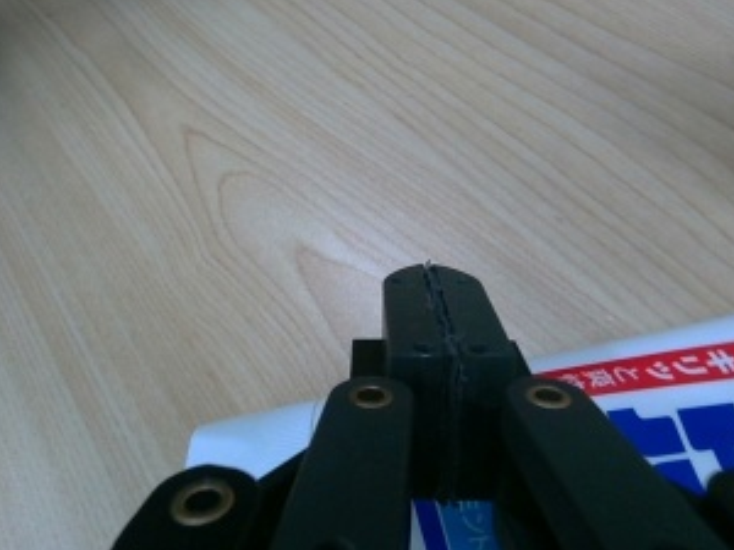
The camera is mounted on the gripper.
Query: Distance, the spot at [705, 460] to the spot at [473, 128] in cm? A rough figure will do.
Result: 12 cm.
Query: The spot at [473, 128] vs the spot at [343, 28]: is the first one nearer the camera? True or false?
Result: True.
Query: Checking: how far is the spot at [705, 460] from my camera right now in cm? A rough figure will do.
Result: 9 cm.
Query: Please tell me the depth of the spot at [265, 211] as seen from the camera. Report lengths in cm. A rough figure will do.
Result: 17 cm.
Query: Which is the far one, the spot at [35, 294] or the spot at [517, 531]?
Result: The spot at [35, 294].
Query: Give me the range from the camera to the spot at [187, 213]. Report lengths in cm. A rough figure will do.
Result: 18 cm.
